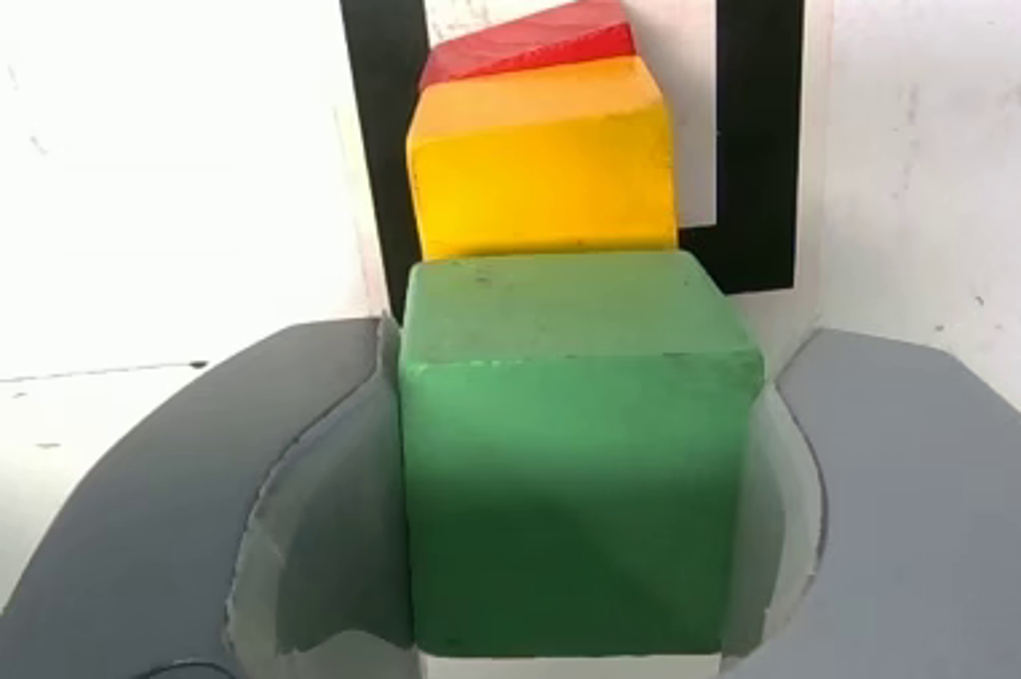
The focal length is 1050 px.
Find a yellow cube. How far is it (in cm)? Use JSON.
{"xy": [541, 159], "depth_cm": 15.5}
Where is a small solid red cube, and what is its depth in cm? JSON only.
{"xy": [581, 30], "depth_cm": 19.1}
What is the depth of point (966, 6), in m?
0.22
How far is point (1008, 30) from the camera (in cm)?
21.7
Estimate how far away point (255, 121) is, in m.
0.24
